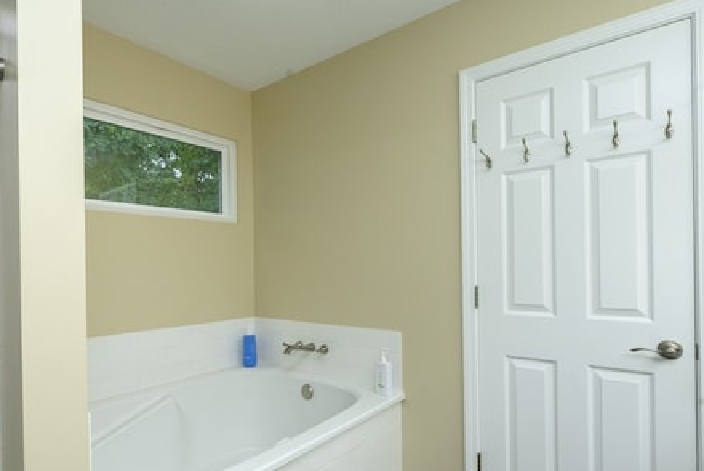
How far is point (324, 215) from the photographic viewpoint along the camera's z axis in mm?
2306

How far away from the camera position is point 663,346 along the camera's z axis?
4.73 ft

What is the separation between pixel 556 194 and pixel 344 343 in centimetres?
124

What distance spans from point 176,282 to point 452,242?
151cm

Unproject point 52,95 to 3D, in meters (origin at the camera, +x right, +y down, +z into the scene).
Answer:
(-0.65, -0.30, 0.81)

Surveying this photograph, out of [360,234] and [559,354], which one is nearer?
[559,354]

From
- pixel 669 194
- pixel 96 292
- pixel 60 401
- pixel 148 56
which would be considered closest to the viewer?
pixel 60 401

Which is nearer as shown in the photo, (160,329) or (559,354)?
(559,354)

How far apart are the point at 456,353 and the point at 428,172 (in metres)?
0.87

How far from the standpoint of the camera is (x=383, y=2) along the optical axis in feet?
6.30

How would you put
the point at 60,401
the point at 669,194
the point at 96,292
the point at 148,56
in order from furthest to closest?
the point at 148,56 > the point at 96,292 > the point at 669,194 > the point at 60,401

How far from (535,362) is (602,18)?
134 centimetres

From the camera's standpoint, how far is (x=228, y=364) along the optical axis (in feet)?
7.73

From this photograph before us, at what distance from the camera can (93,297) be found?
5.81 ft

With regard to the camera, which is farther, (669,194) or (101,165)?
(101,165)

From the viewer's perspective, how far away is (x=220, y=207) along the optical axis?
8.16 feet

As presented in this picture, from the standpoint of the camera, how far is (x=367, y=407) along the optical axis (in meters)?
1.75

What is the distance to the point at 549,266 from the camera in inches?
65.8

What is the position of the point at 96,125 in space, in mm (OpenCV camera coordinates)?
(-1297, -548, 1905)

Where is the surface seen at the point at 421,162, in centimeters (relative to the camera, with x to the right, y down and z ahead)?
(33, -35, 200)

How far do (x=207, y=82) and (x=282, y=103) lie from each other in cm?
47

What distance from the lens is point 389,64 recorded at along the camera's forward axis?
2.14m

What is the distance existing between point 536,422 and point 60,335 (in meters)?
1.73
